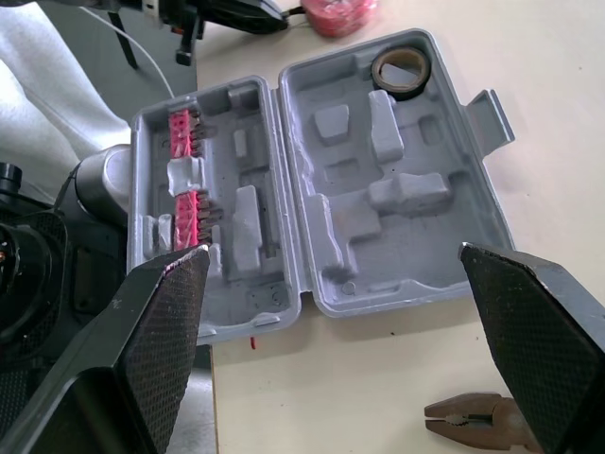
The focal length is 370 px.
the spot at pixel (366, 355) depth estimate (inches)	8.8
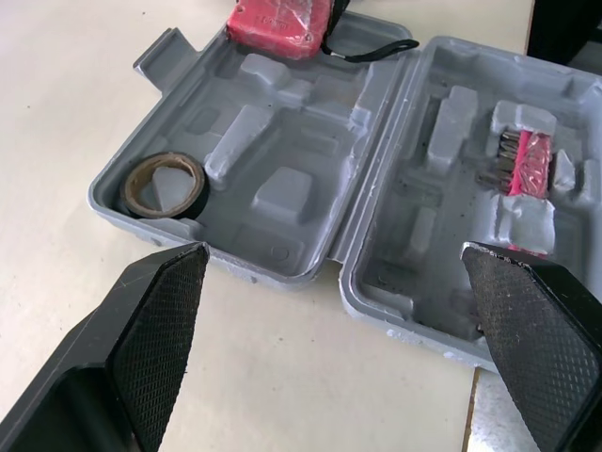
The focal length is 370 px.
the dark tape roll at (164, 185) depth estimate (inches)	7.5
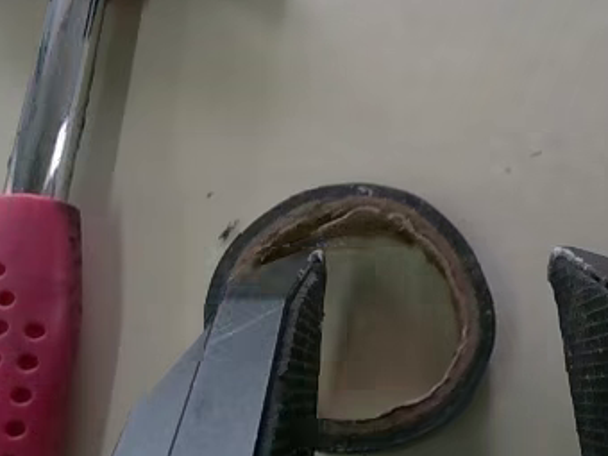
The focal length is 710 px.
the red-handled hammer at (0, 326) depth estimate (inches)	4.4
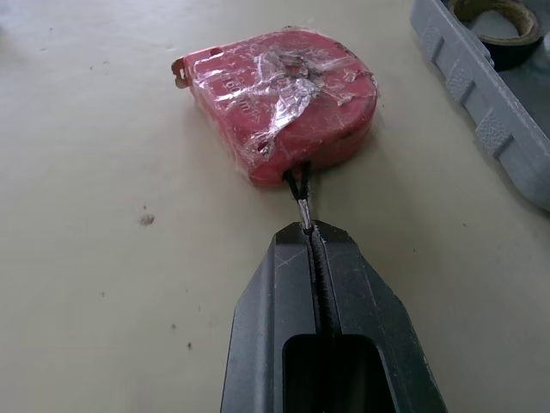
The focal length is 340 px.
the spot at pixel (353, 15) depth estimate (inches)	6.1
